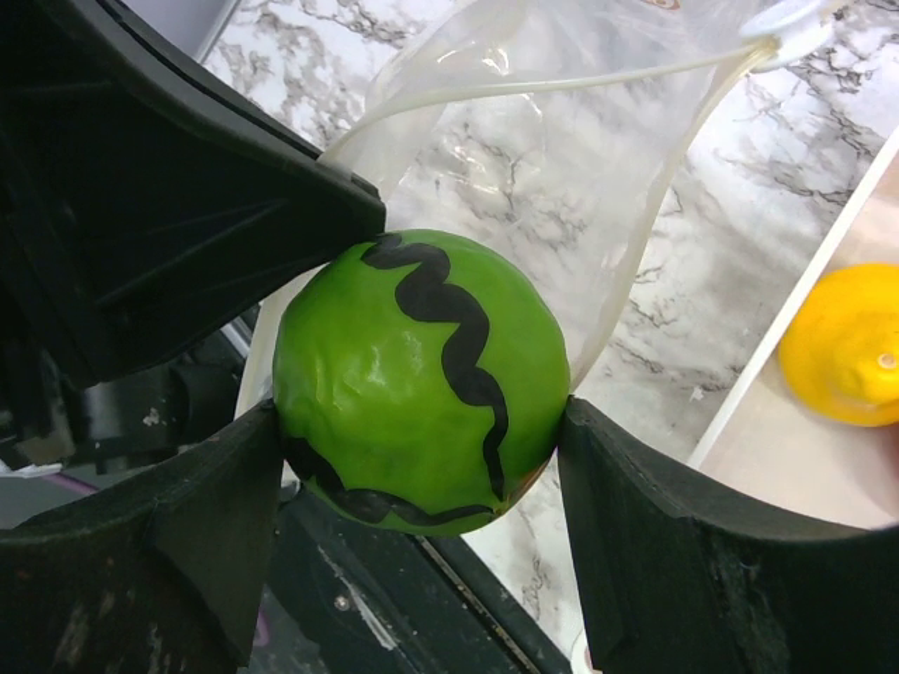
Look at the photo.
Would the centre of the photo get closer to the orange fruit at 837,354 if the orange fruit at 837,354 were nudged slightly rightward? -> no
If the green fruit at 423,364 is dragged toward the orange fruit at 837,354, which side of the green fruit at 423,364 trails, right or left? -> left
Would the lens need a longer focus distance for the orange fruit at 837,354 than for the green fruit at 423,364? -> yes
